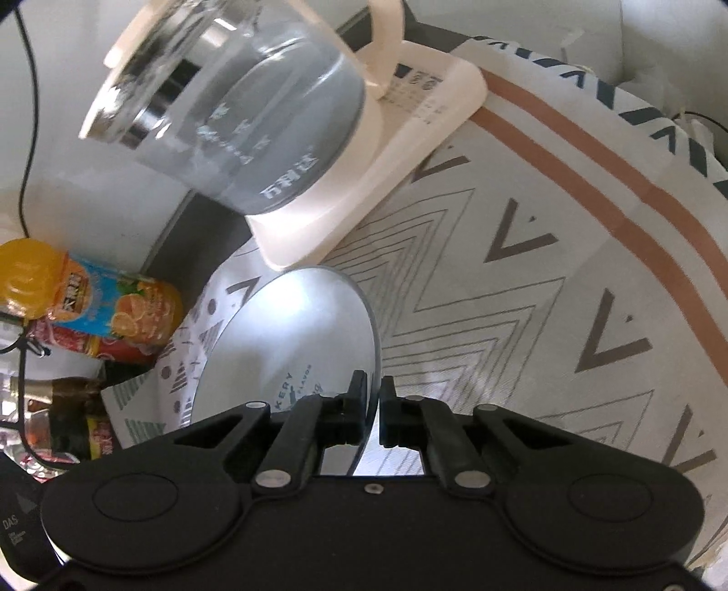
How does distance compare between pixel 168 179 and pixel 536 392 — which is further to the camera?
pixel 168 179

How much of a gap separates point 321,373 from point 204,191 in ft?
0.46

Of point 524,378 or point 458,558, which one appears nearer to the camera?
point 458,558

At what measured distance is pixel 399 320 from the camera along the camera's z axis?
0.20 meters

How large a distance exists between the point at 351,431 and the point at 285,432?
0.03m

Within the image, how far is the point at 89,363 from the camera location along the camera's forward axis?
0.35 m

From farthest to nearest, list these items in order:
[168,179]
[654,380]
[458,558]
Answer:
[168,179] > [654,380] > [458,558]

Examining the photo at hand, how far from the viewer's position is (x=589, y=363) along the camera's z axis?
142 mm

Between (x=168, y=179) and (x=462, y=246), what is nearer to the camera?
(x=462, y=246)

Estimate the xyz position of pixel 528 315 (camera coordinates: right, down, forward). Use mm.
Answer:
(82, 8, 166)

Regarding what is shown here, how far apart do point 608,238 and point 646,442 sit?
11.0cm

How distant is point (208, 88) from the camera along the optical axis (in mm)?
126

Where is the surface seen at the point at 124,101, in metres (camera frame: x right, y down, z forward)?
(-0.121, -0.097, 0.110)

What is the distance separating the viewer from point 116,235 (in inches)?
11.86

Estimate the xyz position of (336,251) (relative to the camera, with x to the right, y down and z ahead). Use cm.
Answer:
(-2.7, -3.5, 24.3)

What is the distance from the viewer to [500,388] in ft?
0.54

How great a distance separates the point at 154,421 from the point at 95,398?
97mm

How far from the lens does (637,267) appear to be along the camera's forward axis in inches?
5.41

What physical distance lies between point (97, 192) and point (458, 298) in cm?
35.9

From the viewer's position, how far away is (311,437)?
7.3cm

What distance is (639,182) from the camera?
0.14 meters

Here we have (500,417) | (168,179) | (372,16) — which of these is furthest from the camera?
(168,179)

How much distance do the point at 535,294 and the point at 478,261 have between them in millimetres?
38
